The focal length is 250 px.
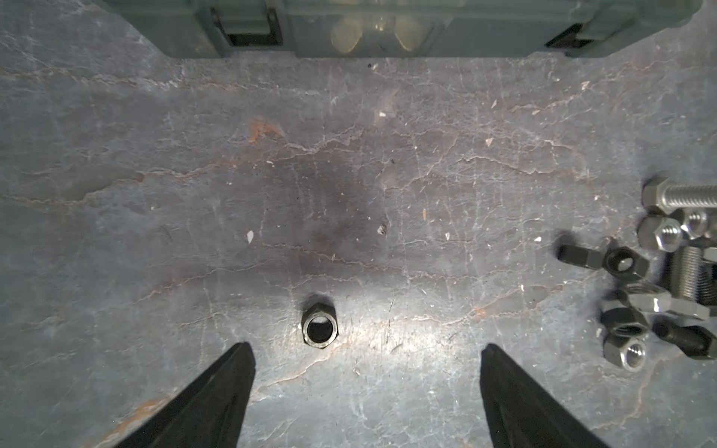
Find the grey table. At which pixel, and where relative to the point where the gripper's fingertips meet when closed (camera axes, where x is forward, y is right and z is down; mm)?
(349,155), offset (63, -8, -87)

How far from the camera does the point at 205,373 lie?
77 millimetres

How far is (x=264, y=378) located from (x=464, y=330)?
0.13 meters

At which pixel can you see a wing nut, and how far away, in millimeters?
[347,34], 131 millimeters

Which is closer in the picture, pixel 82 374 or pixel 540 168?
pixel 82 374

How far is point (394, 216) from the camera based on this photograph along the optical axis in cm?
16.3

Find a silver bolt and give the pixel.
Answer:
(682, 196)

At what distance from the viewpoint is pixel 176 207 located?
142 mm

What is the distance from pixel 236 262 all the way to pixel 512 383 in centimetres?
14.1

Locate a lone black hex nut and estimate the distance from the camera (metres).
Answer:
(320, 327), 0.149 metres

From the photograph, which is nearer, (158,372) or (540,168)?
(158,372)

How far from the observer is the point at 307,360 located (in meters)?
0.16

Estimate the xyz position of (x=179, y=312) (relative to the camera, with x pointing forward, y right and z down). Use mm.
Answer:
(143, -105, 51)

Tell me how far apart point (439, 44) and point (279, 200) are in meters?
0.13

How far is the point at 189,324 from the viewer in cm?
14.5

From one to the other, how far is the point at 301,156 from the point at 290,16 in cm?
6.4

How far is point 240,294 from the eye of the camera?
0.488ft

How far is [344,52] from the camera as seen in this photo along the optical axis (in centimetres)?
14.8

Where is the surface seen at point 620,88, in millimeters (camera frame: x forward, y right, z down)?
(191, 197, -92)

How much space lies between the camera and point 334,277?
0.519 feet
